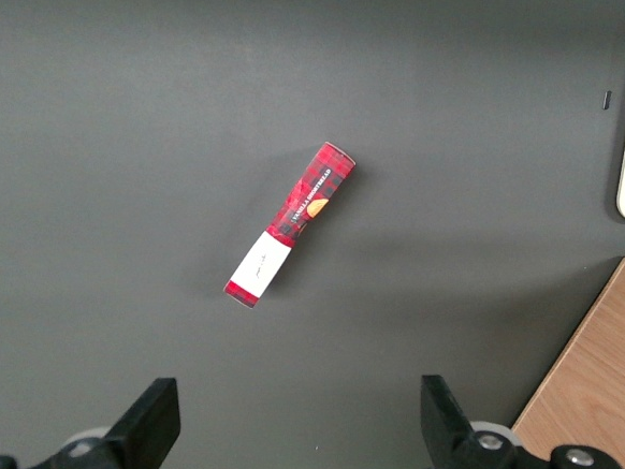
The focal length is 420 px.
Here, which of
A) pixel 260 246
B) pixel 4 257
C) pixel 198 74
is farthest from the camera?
pixel 4 257

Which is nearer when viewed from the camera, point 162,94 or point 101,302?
point 162,94

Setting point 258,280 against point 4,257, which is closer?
point 258,280

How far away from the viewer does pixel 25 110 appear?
536 mm

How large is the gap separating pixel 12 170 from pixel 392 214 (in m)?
0.497

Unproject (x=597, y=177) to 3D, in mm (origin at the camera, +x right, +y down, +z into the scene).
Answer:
(378, -75, 538)

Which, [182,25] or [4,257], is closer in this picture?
[182,25]

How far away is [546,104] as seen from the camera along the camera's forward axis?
518 mm

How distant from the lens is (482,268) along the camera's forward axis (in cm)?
56.6

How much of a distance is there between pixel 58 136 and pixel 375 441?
0.620 meters

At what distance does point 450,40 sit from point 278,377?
50.6cm

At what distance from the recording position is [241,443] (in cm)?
63.6

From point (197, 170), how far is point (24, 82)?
23.2cm

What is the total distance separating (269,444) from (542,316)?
453mm

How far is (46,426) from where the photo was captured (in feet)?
2.089

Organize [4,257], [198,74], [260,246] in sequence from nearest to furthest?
[260,246]
[198,74]
[4,257]

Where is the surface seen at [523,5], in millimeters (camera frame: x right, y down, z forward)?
(252, -273, 493)

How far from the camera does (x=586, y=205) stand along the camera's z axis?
546mm

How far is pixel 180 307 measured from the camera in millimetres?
586

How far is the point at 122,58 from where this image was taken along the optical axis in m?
0.519

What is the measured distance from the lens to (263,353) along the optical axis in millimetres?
599

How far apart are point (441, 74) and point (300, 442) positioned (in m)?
0.563

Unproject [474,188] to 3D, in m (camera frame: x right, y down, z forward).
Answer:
(0.213, -0.061, 0.542)
